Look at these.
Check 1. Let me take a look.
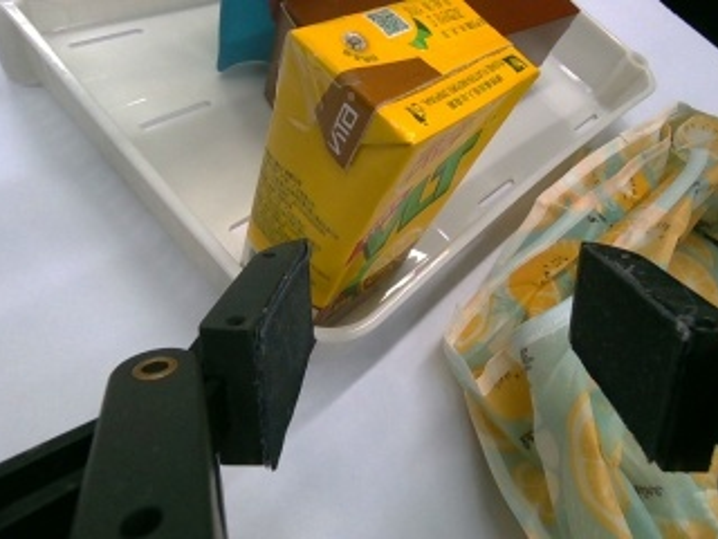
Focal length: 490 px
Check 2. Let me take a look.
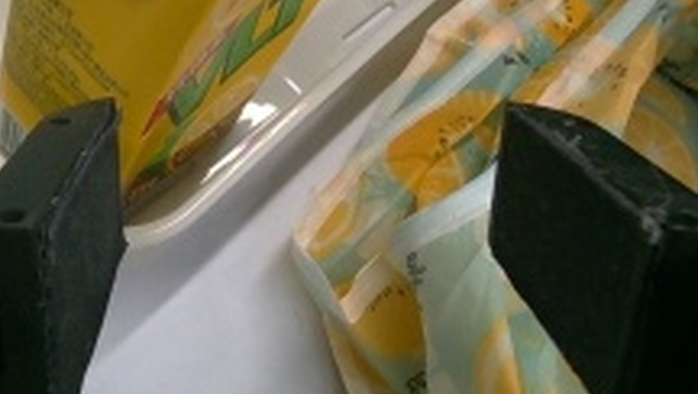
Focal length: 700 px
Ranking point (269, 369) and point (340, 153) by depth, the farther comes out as point (340, 153).
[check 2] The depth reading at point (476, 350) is 0.157 m.
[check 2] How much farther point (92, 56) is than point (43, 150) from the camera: 0.048 m.
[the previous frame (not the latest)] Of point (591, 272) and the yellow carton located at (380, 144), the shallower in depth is point (591, 272).
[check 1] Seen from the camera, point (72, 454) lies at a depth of 0.065 m.
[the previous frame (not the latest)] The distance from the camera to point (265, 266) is 0.091 m.
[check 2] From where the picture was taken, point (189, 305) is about 0.190 m away.
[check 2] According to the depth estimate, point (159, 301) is 0.186 m from the camera.
